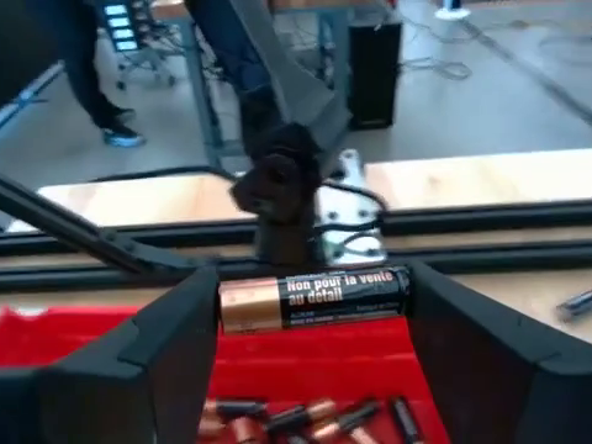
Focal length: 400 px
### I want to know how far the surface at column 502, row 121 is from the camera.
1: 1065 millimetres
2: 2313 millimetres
2

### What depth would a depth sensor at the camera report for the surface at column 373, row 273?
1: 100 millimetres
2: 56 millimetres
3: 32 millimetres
1

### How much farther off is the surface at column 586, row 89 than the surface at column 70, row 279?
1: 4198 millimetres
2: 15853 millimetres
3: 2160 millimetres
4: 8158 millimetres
3

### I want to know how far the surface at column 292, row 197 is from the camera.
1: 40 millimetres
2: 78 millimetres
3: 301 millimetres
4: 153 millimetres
3

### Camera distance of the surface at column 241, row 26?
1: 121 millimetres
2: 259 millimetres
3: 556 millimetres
2

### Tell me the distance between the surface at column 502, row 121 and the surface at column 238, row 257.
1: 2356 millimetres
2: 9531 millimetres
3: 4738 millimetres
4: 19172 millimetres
1

